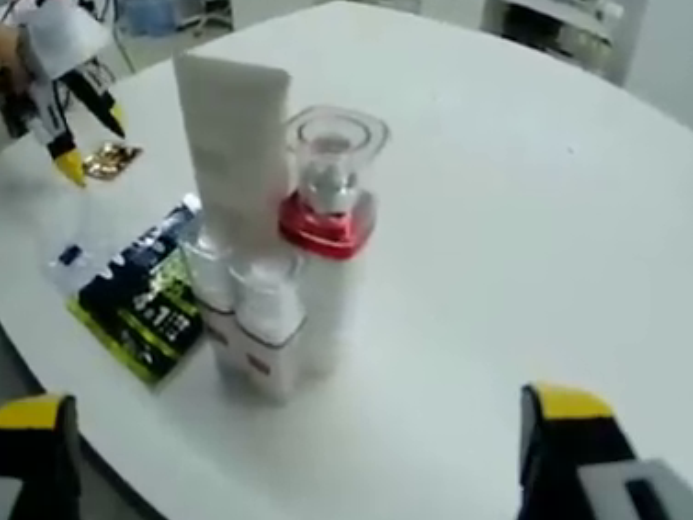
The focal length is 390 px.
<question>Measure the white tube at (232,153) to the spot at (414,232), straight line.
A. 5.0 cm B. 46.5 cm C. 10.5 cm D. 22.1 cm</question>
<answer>D. 22.1 cm</answer>
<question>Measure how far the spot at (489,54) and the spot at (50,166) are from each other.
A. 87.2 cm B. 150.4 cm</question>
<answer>A. 87.2 cm</answer>
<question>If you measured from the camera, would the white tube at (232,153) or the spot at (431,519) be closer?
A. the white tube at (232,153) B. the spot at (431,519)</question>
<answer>A. the white tube at (232,153)</answer>
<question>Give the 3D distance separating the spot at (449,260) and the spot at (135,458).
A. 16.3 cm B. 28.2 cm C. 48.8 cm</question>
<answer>B. 28.2 cm</answer>
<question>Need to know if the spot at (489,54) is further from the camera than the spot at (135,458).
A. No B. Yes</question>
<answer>B. Yes</answer>
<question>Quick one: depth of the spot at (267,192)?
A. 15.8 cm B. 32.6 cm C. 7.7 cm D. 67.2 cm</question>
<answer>A. 15.8 cm</answer>
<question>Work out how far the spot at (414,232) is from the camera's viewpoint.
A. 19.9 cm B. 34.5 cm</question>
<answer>B. 34.5 cm</answer>
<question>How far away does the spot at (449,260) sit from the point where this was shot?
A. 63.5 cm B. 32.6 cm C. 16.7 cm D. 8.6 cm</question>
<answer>B. 32.6 cm</answer>
